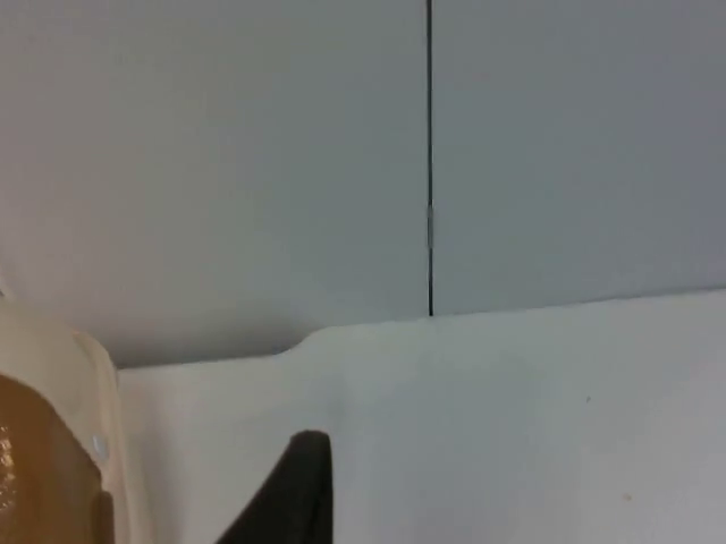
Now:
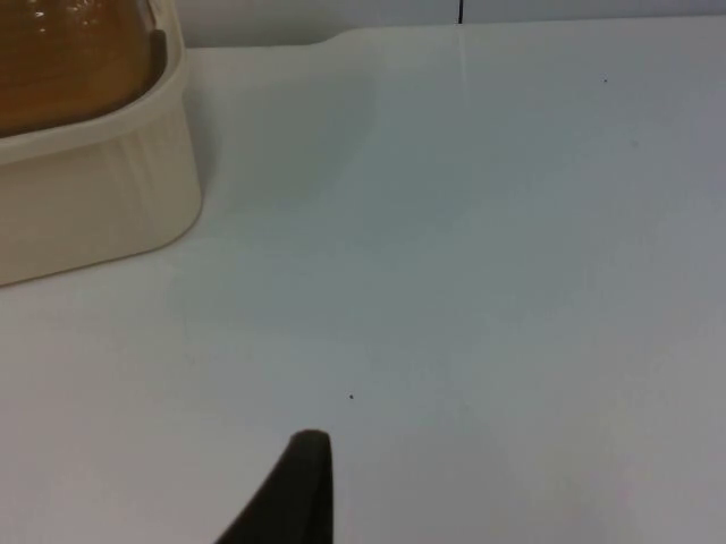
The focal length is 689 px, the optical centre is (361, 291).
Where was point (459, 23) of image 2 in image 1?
[431, 315]
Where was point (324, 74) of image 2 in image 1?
[295, 396]
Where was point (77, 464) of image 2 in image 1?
out of view
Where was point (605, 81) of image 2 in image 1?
[588, 395]
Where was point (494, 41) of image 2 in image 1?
[468, 339]
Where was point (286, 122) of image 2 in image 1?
[256, 474]
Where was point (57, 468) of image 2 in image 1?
out of view
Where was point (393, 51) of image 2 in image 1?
[364, 359]
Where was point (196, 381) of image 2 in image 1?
out of view
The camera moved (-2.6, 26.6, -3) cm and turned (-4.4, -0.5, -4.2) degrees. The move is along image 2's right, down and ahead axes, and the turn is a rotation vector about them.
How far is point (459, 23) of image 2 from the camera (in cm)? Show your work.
Match in image 1: (431, 315)
Lens distortion: small
Corrected for the turn = (431, 315) rotated by (4.4, 0.5, 4.2) degrees = (437, 267)
Parallax in y = 267 - 23 = 244 px
Pixels from centre = 267 - 291 = -24 px
Depth = (focal length × move down - pixels from centre × move ahead) / parallax = (689 × 26.6 - (-24) × (-3)) / 244 = (18327.4 - 72) / 244 = 18255.4 / 244 = 74.8 cm
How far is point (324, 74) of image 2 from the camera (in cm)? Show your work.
Match in image 1: (295, 396)
Lens distortion: small
Corrected for the turn = (295, 396) rotated by (4.4, 0.5, 4.2) degrees = (296, 338)
Parallax in y = 338 - 74 = 264 px
Pixels from centre = 338 - 291 = 47 px
Depth = (focal length × move down - pixels from centre × move ahead) / parallax = (689 × 26.6 - 47 × (-3)) / 264 = (18327.4 - (-141)) / 264 = 18468.4 / 264 = 70.0 cm
